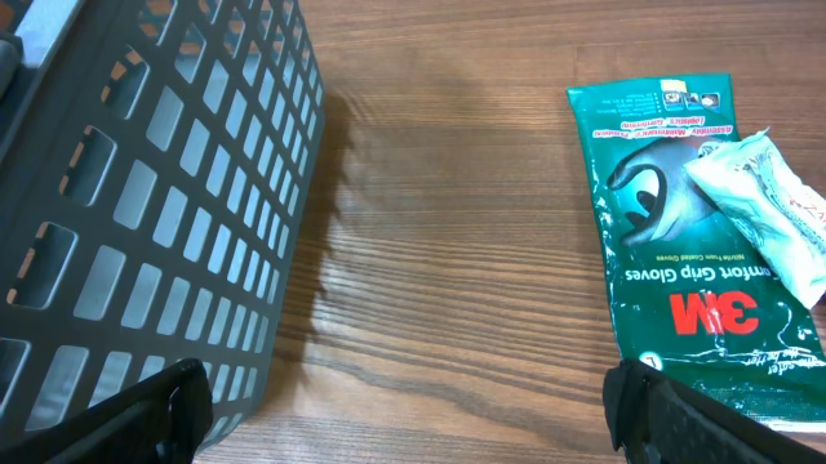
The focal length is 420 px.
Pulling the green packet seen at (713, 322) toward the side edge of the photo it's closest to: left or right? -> right
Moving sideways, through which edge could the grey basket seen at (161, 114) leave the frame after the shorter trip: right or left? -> left
